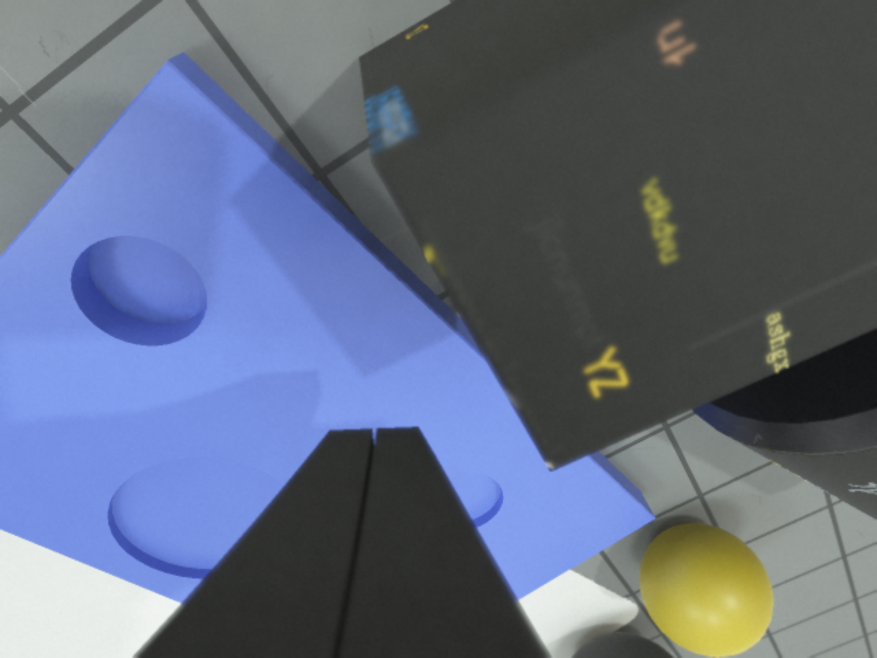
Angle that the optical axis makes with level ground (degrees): 56 deg
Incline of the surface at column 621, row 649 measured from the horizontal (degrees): 63 deg
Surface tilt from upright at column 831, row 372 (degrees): 0 deg
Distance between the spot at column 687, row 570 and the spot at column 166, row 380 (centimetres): 17.0 cm
